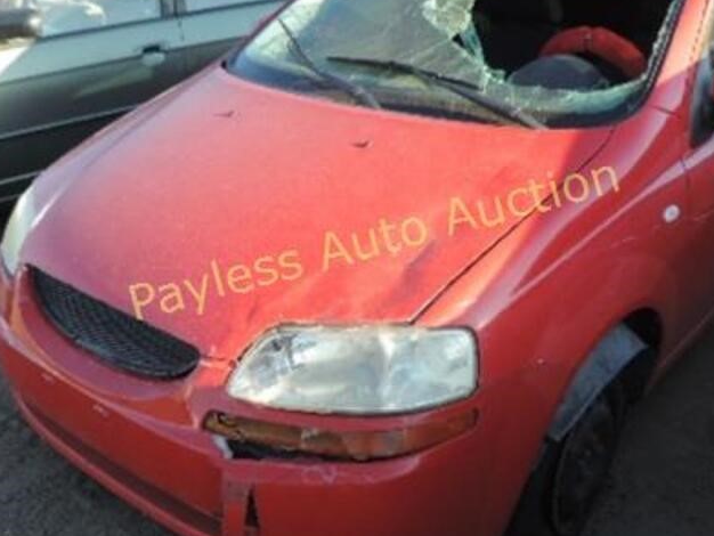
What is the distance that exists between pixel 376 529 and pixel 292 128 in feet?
3.83

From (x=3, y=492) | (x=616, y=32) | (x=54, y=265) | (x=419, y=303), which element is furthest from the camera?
(x=616, y=32)

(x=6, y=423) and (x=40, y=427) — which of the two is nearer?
(x=40, y=427)

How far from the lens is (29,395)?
2.28m

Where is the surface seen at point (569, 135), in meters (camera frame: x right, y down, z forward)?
(0.56, -0.35, 2.27)

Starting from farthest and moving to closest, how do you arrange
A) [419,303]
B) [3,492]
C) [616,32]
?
1. [616,32]
2. [3,492]
3. [419,303]

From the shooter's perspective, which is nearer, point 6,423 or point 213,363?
point 213,363

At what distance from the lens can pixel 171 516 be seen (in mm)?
2018

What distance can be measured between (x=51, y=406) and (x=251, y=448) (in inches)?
24.4

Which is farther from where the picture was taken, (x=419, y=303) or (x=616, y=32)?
(x=616, y=32)

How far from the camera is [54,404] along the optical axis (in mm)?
2152

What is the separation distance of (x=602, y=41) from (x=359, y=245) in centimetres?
144

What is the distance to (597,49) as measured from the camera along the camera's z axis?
9.48 ft

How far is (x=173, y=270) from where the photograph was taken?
200 centimetres

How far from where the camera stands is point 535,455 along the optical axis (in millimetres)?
2005

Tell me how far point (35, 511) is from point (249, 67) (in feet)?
4.99

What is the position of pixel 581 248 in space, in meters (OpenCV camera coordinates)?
(0.52, -0.05, 2.01)

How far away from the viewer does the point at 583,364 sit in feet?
6.76

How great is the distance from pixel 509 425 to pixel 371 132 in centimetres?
92

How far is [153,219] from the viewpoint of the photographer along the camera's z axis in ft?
7.14

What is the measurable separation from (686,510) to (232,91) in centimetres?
188

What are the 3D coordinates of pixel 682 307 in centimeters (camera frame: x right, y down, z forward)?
(95, 11, 254)

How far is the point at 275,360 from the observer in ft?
5.98
